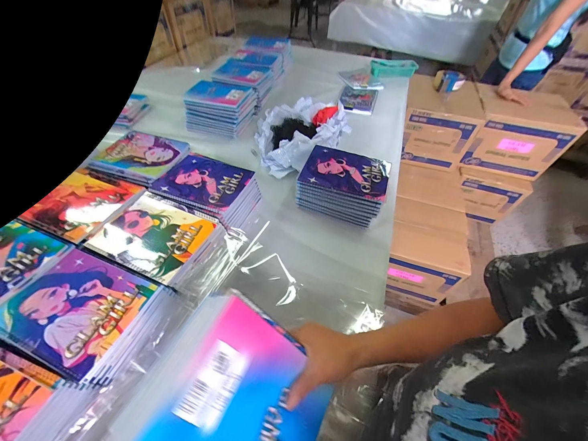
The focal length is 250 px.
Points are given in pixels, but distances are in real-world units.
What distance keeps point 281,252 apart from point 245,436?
0.342 metres

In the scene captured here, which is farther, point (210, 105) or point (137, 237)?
point (210, 105)

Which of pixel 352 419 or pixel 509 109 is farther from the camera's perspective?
pixel 509 109

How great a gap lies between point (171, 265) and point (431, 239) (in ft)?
3.082

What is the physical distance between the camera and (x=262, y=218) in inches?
24.65

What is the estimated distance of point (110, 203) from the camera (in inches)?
20.94

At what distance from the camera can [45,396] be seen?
0.316 m

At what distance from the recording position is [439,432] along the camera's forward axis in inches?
7.53

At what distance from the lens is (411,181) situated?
1.214m

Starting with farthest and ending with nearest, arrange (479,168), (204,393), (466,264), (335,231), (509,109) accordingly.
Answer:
(479,168)
(509,109)
(466,264)
(335,231)
(204,393)

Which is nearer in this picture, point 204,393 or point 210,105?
point 204,393

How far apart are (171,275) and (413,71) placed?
1.466m

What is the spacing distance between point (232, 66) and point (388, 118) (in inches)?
25.59

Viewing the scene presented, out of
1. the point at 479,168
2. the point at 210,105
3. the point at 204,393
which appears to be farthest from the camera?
the point at 479,168

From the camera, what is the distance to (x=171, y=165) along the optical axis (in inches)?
24.76

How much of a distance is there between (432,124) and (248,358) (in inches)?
49.21

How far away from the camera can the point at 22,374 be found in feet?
1.067

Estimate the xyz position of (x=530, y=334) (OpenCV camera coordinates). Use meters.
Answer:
(0.198, 0.095, 0.207)

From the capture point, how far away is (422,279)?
1.028 metres

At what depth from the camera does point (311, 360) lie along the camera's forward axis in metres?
0.311

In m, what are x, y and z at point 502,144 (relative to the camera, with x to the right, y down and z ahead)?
(0.977, -0.356, 1.160)

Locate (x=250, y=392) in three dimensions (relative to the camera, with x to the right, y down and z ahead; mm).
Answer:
(-45, 176, 252)

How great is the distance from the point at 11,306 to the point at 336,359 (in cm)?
49.8
